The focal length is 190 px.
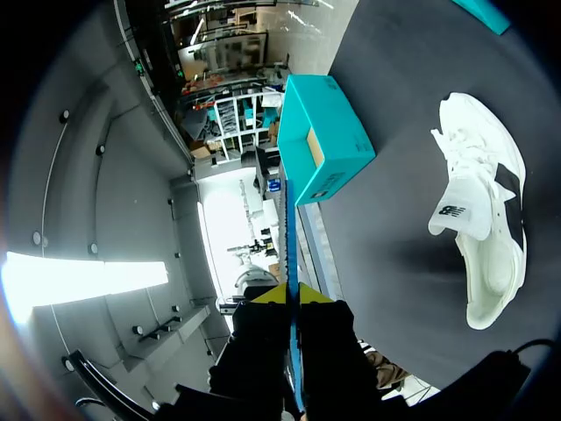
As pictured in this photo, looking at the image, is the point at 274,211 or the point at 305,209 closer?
the point at 305,209

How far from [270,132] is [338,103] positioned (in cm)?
360.4

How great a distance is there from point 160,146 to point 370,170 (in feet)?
14.286

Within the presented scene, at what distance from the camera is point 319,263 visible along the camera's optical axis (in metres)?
1.084

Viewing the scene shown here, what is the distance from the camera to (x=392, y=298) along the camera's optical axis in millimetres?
431

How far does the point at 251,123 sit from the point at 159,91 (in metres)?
2.247

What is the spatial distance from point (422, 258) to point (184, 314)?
475.8 centimetres

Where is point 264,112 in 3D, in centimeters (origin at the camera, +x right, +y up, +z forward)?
(-65.1, 222.4, 349.9)

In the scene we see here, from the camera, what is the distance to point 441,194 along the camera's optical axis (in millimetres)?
242

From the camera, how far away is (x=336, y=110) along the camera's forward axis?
0.397 metres

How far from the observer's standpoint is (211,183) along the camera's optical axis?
14.635 feet

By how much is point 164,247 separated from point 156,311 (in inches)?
62.84

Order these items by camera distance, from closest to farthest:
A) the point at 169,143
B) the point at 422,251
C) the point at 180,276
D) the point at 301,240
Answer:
1. the point at 422,251
2. the point at 301,240
3. the point at 169,143
4. the point at 180,276

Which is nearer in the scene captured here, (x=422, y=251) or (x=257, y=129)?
(x=422, y=251)

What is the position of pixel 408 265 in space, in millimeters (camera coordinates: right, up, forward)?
(264, -115, 359)

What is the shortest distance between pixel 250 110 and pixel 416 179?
375.4cm

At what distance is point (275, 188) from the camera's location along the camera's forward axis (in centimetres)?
170.7

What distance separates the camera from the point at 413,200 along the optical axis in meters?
0.314

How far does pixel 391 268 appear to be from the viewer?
424mm

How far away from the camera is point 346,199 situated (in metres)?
0.590

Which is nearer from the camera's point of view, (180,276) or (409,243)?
(409,243)

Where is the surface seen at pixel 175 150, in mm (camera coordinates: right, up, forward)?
(-2910, 1605, 3635)

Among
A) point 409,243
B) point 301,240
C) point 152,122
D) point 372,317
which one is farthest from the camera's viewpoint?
point 152,122
